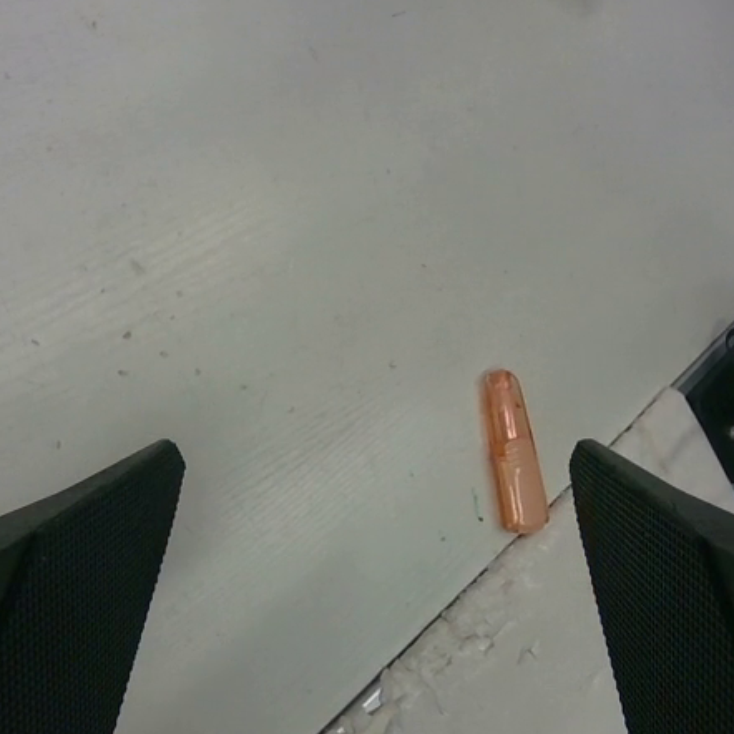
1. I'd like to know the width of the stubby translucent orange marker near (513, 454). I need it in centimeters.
~2.4 cm.
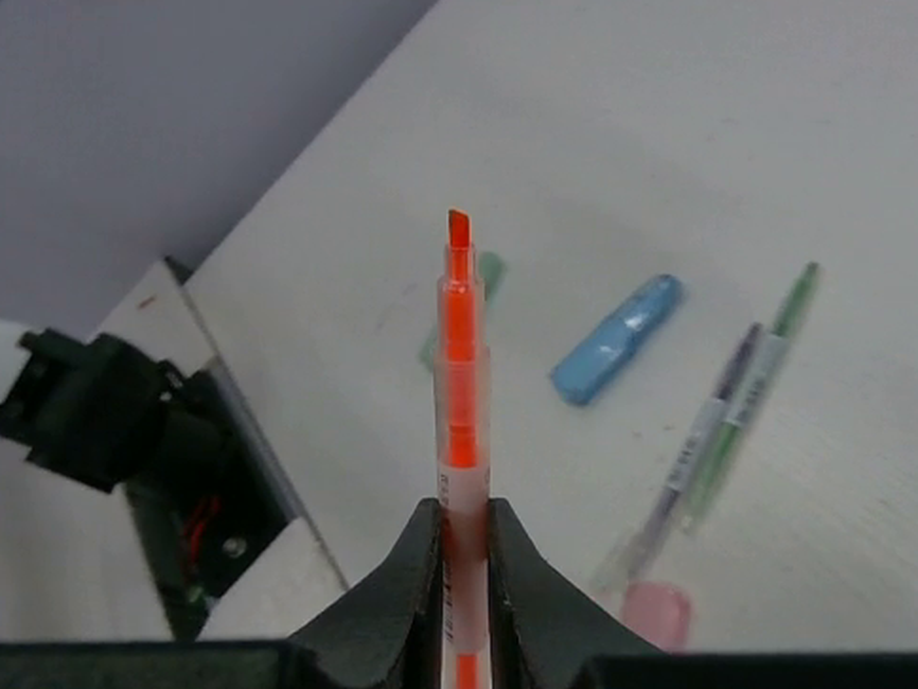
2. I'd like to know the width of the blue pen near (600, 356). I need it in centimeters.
~2.4 cm.
